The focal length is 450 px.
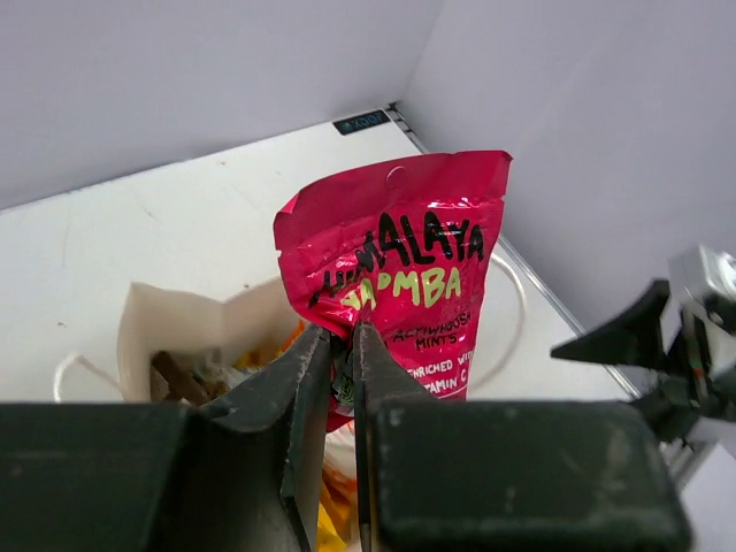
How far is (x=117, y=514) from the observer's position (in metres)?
0.036

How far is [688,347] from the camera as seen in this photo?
12.56 inches

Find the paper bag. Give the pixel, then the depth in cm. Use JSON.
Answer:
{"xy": [174, 312], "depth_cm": 28.5}

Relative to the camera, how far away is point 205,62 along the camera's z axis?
539mm

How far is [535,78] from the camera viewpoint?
2.055 ft

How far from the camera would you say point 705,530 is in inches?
1.14

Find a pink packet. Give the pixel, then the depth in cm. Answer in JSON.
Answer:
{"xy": [397, 265], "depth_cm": 14.1}

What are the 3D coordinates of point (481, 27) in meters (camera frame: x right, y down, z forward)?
(0.179, -0.372, 0.657)

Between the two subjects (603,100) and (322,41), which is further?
(322,41)

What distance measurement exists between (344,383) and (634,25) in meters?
0.590

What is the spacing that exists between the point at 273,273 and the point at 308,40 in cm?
31.6

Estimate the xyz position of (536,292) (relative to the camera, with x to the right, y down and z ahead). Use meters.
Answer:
(0.274, 0.019, 0.697)

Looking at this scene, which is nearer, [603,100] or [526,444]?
[526,444]

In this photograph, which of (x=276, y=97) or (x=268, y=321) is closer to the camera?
(x=268, y=321)

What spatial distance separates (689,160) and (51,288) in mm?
754

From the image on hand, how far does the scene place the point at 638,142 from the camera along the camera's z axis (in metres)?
0.559

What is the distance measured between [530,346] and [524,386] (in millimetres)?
64

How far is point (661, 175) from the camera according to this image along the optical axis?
553 millimetres

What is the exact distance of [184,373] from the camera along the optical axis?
0.349 meters
